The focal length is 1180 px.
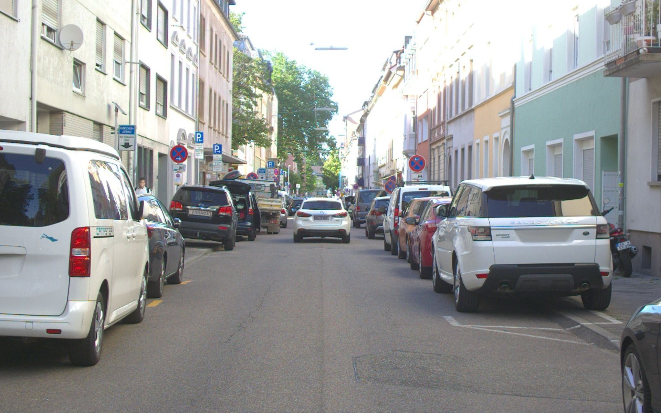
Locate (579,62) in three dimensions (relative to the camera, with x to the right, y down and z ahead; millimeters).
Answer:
(6027, -3333, 28275)

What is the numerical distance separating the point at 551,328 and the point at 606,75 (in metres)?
13.0

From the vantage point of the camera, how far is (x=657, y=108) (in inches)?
842

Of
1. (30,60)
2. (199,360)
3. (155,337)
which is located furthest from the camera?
(30,60)

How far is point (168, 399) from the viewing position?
341 inches

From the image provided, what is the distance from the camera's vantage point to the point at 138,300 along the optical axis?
11756 mm

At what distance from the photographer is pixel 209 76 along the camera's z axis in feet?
188

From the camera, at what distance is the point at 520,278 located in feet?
46.9

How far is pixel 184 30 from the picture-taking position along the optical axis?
4855cm

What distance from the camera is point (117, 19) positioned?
110ft

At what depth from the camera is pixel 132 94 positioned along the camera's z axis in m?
36.2

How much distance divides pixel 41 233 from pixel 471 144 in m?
41.1

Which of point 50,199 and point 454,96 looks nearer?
point 50,199

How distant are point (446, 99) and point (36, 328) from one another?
5163 centimetres

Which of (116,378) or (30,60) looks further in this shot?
(30,60)

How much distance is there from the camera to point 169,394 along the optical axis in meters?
8.85

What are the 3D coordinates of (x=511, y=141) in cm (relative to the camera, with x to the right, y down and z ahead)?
(598, -196, 3859)

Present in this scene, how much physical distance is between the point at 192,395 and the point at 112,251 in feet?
6.22

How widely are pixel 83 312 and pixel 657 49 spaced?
12.2m

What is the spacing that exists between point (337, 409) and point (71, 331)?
256cm

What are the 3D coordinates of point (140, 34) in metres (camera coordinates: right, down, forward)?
(-5.98, -5.32, 37.59)

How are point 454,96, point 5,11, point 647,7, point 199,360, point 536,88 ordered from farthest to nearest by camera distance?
point 454,96 → point 536,88 → point 5,11 → point 647,7 → point 199,360

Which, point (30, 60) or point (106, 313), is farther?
point (30, 60)
